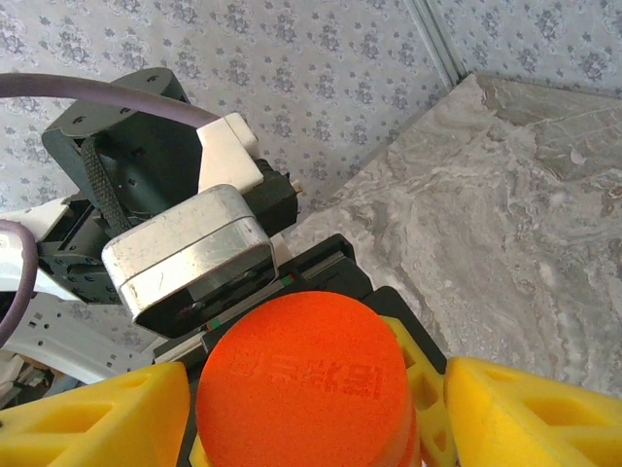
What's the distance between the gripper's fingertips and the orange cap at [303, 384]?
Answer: 13 mm
